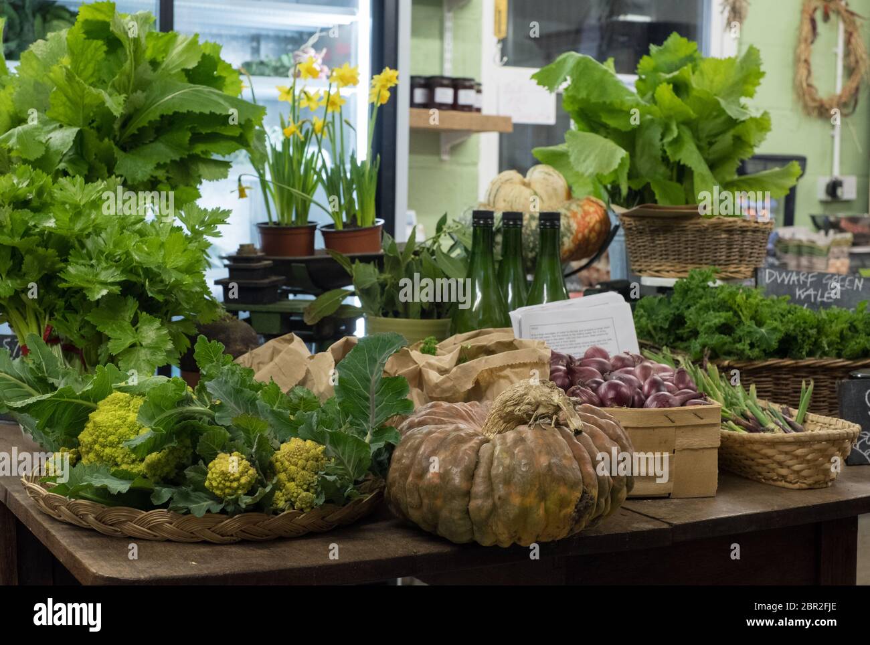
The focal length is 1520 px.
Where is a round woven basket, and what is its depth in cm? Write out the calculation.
Pixel: (199, 524)
Endpoints: (39, 508), (371, 511)
Span in the image = sqrt((371 - 39)^2 + (511 - 508)^2) = 332 px
Real span: about 45.7 cm
Depth = focal length * real span / span in the image = 1520 * 45.7 / 332 = 209.2 cm
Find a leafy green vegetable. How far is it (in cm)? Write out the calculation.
Pixel: (662, 127)
Endpoints: (537, 148), (798, 166)
Span in the image = sqrt((798 - 537)^2 + (166 - 148)^2) = 262 px
Real span: about 58.7 cm
Depth = focal length * real span / span in the image = 1520 * 58.7 / 262 = 340.5 cm
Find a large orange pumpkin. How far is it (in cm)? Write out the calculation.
Pixel: (506, 468)
Endpoints: (388, 477), (632, 449)
Span in the image = sqrt((632 - 388)^2 + (477 - 449)^2) = 246 px
Real span: about 33.7 cm
Depth = focal length * real span / span in the image = 1520 * 33.7 / 246 = 208.2 cm
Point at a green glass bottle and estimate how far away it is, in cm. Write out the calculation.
Pixel: (481, 282)
Endpoints: (479, 328), (484, 211)
Span in the image = sqrt((484 - 479)^2 + (328 - 211)^2) = 117 px
Real span: about 21.7 cm
Depth = focal length * real span / span in the image = 1520 * 21.7 / 117 = 281.9 cm
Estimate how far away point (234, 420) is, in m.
2.125
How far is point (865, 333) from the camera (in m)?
2.876
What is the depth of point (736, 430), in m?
2.487
